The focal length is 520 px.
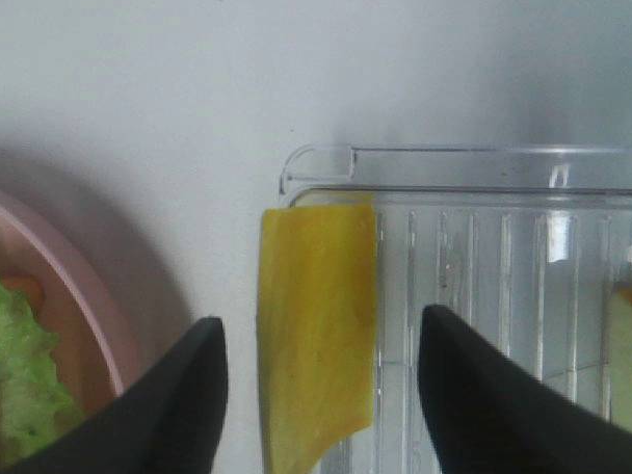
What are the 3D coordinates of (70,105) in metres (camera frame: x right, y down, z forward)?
(-0.094, -0.050, 0.197)

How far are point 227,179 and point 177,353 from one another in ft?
0.342

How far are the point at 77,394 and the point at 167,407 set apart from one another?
0.125 meters

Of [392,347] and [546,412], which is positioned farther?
[392,347]

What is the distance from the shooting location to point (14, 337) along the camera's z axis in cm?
17.9

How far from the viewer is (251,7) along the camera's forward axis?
18.6cm

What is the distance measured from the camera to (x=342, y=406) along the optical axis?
0.174 meters

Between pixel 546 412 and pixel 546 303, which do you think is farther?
pixel 546 303

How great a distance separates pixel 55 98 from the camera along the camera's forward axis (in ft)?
0.647

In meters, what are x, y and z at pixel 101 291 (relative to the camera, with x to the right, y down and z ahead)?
(-0.075, 0.019, 0.182)

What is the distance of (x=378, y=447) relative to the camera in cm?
19.5

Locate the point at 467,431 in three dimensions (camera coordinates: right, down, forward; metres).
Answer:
(0.026, 0.034, 0.093)

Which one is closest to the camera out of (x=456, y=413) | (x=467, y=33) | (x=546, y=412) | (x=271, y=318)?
(x=546, y=412)

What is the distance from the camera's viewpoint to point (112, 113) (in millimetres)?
195

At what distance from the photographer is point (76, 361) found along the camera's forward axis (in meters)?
0.189

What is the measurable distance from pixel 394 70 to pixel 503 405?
134 mm

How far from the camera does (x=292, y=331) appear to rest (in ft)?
0.423

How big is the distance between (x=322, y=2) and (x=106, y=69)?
0.277 feet

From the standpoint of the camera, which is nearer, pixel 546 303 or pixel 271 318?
pixel 271 318

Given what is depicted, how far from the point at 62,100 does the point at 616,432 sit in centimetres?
20.1

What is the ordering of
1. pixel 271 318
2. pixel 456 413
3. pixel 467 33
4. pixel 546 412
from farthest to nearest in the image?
1. pixel 467 33
2. pixel 271 318
3. pixel 456 413
4. pixel 546 412

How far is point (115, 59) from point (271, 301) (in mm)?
128

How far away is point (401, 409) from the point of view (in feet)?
0.634
